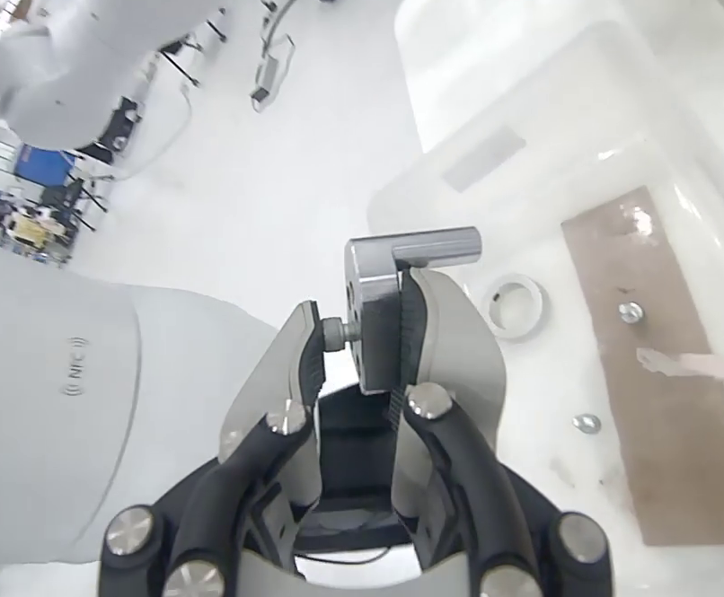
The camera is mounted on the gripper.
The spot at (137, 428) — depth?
0.29 m

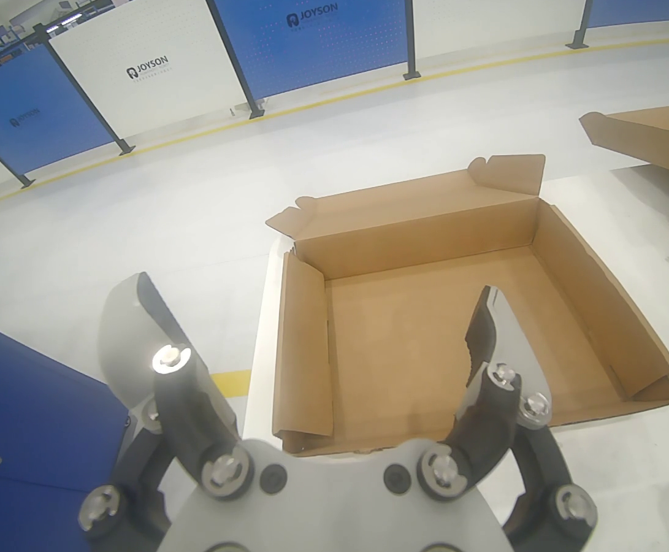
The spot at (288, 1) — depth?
2.04 m

